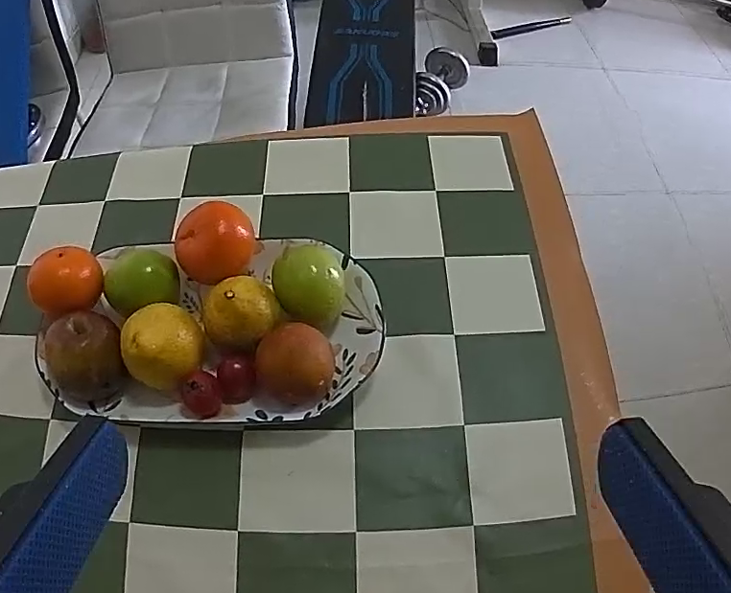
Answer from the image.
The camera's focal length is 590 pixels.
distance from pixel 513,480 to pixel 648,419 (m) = 0.93
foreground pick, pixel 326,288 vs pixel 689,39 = pixel 326,288
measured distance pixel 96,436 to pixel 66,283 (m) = 0.35
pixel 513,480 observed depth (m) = 0.40
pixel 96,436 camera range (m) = 0.10
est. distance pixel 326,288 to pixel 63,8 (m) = 1.95
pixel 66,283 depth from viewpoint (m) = 0.40
